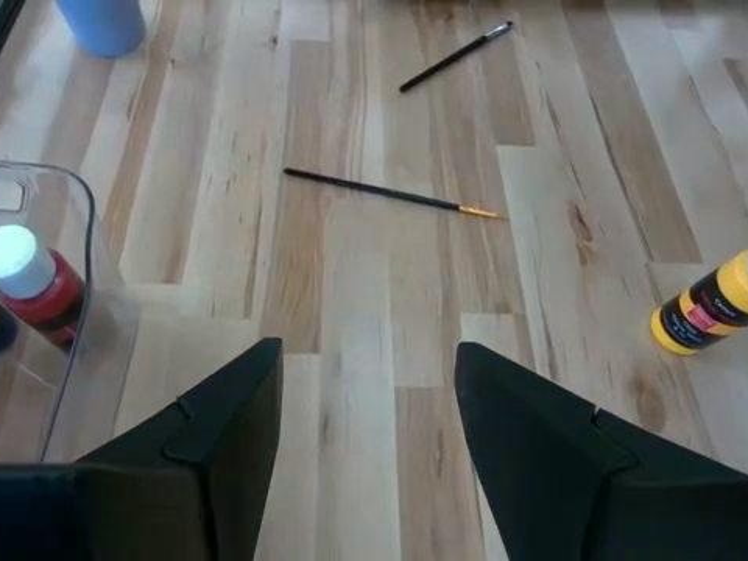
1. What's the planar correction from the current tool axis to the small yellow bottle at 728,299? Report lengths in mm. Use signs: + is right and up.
(201, -43)
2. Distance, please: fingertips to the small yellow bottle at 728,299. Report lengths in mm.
255
